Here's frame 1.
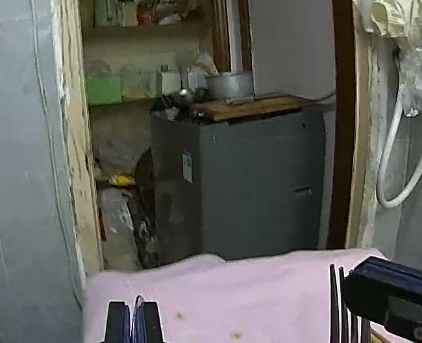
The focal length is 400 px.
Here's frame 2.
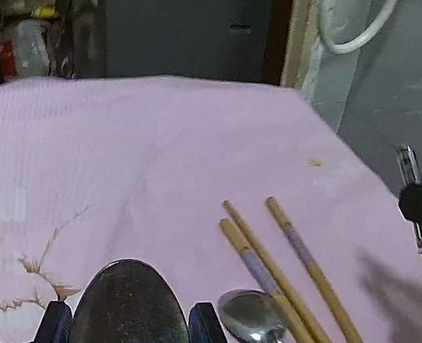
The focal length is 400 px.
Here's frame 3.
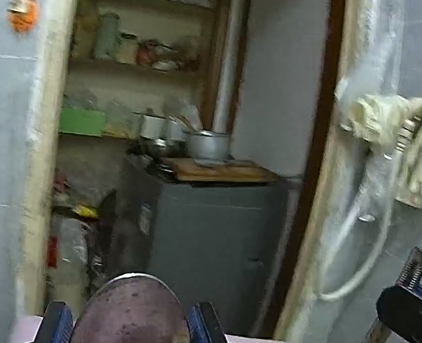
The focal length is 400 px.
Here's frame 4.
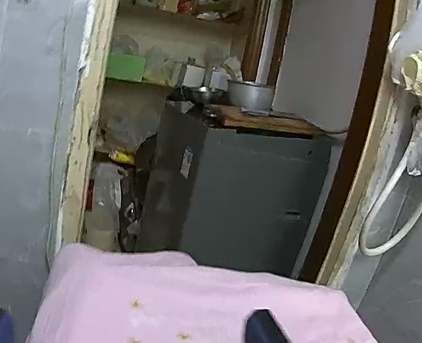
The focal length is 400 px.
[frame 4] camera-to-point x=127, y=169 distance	1.90 m
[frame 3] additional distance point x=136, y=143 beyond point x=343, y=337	0.88 m
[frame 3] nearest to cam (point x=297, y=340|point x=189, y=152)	point x=297, y=340
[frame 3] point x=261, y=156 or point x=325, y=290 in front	point x=325, y=290
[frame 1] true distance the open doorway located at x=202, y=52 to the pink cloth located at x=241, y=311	1.83 m
